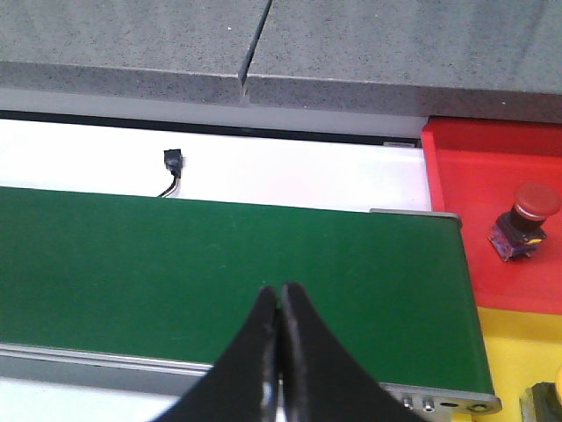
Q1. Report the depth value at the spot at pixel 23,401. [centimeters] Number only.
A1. 35.1

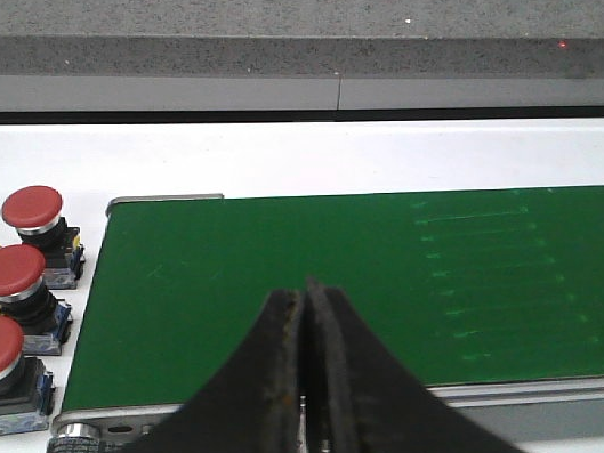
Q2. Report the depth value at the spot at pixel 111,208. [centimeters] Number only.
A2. 38.4

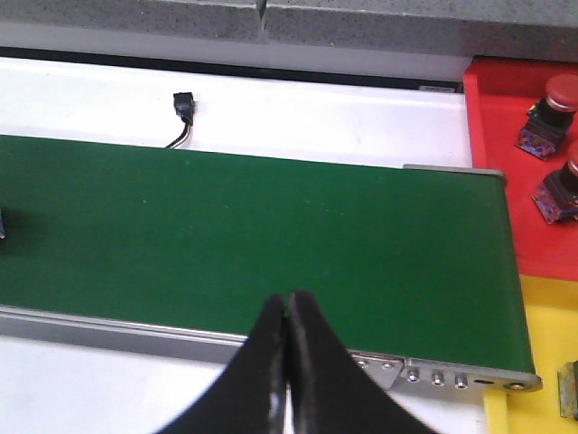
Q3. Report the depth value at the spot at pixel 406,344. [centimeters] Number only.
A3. 27.4

